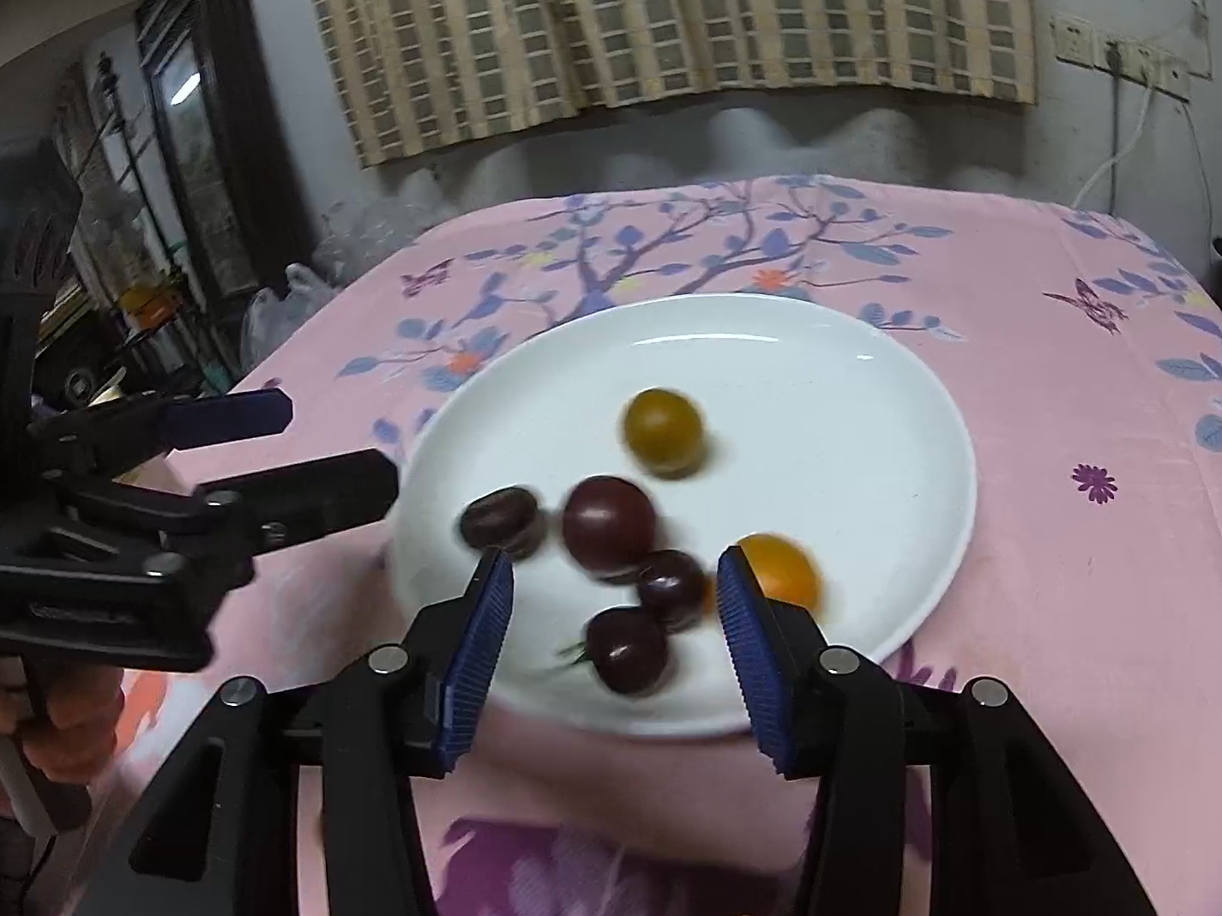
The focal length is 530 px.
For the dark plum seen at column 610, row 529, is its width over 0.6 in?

Yes

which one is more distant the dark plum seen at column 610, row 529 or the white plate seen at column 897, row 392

The white plate

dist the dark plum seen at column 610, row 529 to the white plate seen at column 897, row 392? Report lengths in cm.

15.2 cm

